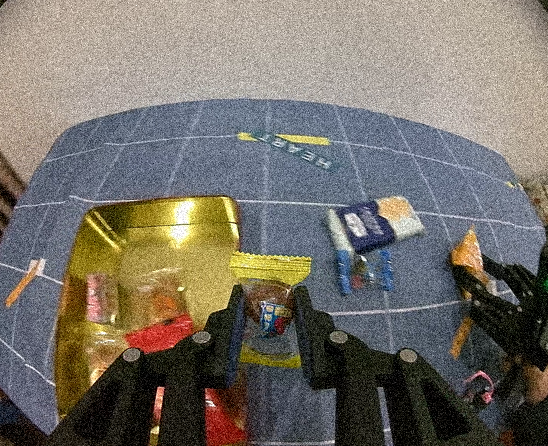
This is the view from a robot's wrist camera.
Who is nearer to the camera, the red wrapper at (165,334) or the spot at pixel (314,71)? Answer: the red wrapper at (165,334)
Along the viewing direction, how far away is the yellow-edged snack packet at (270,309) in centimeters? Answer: 10.7 centimetres
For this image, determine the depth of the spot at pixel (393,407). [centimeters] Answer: 5.0 centimetres
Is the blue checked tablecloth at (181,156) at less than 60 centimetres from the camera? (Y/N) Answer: Y
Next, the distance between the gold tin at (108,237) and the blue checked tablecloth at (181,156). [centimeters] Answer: 15.1 centimetres
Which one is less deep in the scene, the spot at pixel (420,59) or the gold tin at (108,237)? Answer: the gold tin at (108,237)
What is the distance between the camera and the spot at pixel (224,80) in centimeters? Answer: 36.7 centimetres
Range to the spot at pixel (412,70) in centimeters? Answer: 31.8 centimetres
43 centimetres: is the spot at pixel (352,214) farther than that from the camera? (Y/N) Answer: N
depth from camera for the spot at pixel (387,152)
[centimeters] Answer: 33.6 centimetres
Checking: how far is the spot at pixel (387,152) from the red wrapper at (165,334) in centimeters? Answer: 38.0 centimetres
